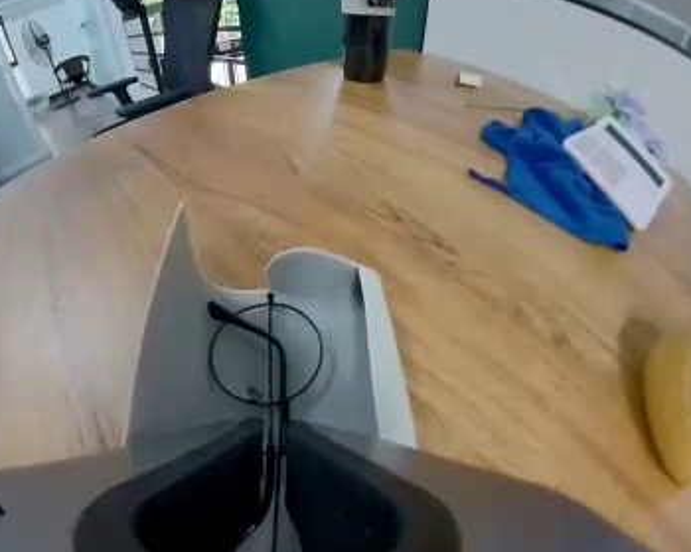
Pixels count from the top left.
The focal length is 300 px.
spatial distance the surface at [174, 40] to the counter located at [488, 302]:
1380 millimeters
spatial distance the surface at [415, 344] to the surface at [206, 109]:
387 millimeters
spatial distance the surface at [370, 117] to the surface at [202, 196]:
230 millimeters
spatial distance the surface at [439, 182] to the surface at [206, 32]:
1087 millimeters
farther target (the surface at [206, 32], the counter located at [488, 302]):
the surface at [206, 32]
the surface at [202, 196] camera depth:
215 millimeters
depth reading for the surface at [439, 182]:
256 millimeters
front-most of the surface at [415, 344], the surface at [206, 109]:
the surface at [415, 344]
